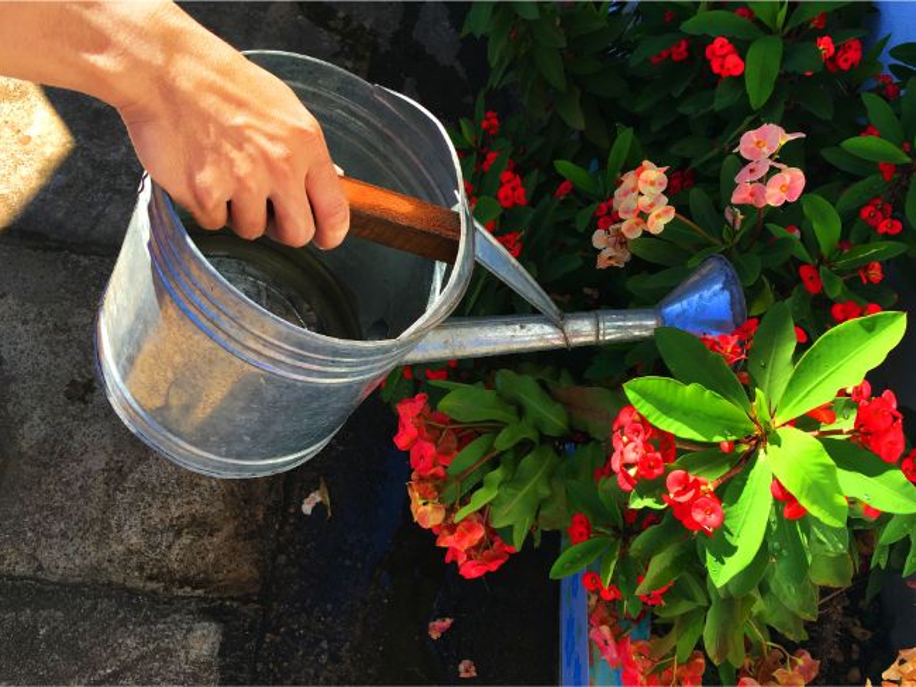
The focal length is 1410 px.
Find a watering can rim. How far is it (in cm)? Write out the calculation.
Pixel: (443, 294)
Edges: (144, 171), (462, 292)
Span in pixels = √((462 − 144)² + (292 − 171)²) = 340 px
Physical span ≈ 20.1 cm
Depth = focal length × physical span ÷ span in pixels = 1410 × 20.1 ÷ 340 = 83.4 cm
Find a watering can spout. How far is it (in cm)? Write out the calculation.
Pixel: (599, 325)
Edges: (405, 359), (743, 297)
Span in pixels = √((743 − 405)² + (359 − 297)²) = 344 px
Physical span ≈ 24.3 cm
Depth = focal length × physical span ÷ span in pixels = 1410 × 24.3 ÷ 344 = 99.6 cm
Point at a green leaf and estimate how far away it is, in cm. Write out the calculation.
Pixel: (688, 410)
Edges: (623, 387), (753, 431)
Span in pixels = √((753 − 623)² + (431 − 387)²) = 137 px
Physical span ≈ 8.3 cm
Depth = focal length × physical span ÷ span in pixels = 1410 × 8.3 ÷ 137 = 85.4 cm
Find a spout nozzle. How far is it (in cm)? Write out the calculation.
Pixel: (706, 300)
Edges: (663, 324), (740, 282)
Span in pixels = √((740 − 663)² + (324 − 282)²) = 88 px
Physical span ≈ 6.3 cm
Depth = focal length × physical span ÷ span in pixels = 1410 × 6.3 ÷ 88 = 100.9 cm
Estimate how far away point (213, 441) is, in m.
0.940
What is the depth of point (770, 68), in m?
1.058
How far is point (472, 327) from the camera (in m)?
0.967
